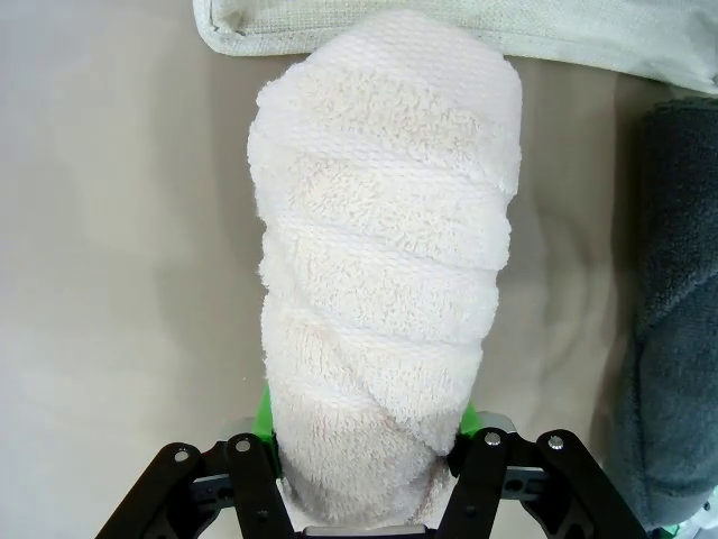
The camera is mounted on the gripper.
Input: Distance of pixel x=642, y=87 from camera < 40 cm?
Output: Yes
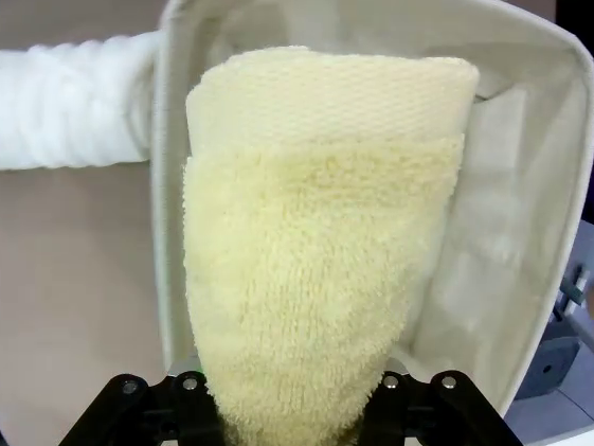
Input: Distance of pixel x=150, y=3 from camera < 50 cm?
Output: Yes
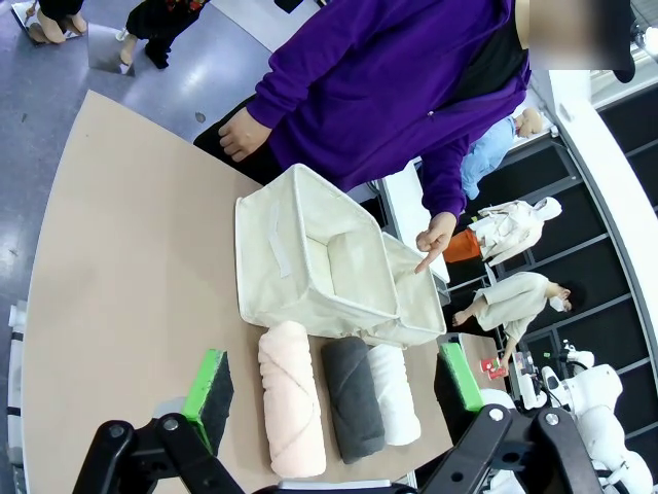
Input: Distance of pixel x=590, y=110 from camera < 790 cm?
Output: Yes
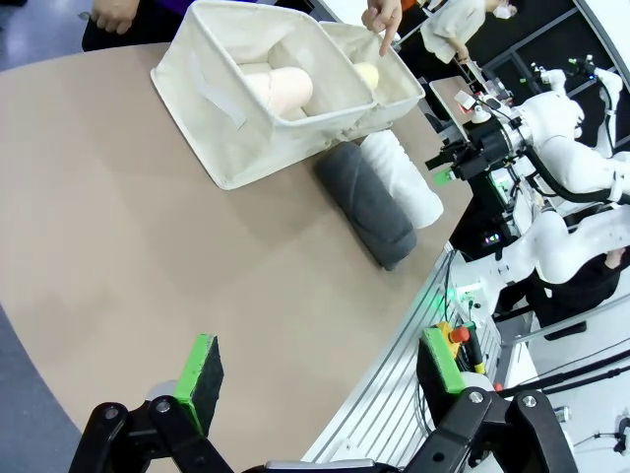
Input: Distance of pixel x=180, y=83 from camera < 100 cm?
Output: Yes
